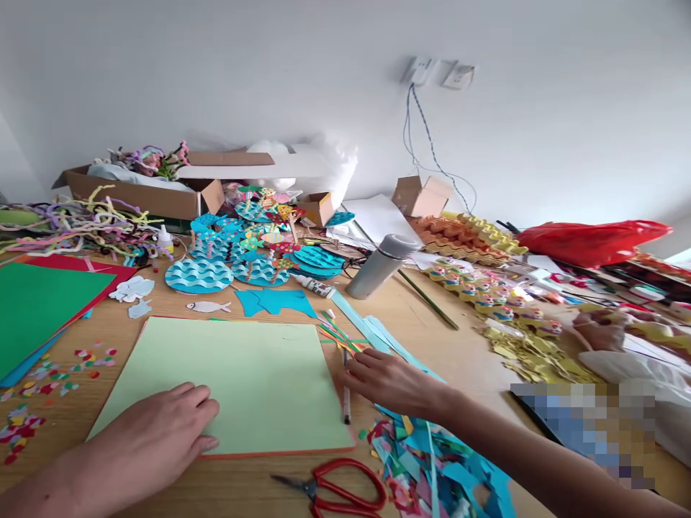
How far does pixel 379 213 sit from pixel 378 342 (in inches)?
27.21

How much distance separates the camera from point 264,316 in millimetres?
414

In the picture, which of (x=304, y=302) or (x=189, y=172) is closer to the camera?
(x=304, y=302)

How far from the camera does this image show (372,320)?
0.524m

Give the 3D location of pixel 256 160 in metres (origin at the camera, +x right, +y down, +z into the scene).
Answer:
(-0.285, -0.438, 0.698)

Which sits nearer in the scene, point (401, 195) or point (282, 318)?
point (282, 318)

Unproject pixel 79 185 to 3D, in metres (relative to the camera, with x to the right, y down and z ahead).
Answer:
(-0.616, -0.237, 0.360)

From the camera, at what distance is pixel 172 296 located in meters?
0.357

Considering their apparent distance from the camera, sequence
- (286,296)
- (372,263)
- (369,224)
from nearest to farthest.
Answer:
(286,296), (372,263), (369,224)

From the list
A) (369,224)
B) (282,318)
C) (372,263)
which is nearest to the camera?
(282,318)

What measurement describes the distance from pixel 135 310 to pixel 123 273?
111 millimetres

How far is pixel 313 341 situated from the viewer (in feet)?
1.339

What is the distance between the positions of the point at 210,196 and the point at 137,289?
1.203 feet

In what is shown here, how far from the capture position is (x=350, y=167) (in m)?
0.965

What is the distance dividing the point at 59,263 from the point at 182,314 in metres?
0.300

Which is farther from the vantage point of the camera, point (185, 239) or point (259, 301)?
point (185, 239)

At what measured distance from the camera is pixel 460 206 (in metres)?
1.469

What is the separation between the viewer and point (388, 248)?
50.4cm

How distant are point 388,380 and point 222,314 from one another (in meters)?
0.284

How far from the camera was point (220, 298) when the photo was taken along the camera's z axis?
1.323 feet

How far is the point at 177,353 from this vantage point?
27.9 centimetres

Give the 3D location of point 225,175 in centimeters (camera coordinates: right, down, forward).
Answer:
(-36.1, -35.0, 62.3)

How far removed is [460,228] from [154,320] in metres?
1.087
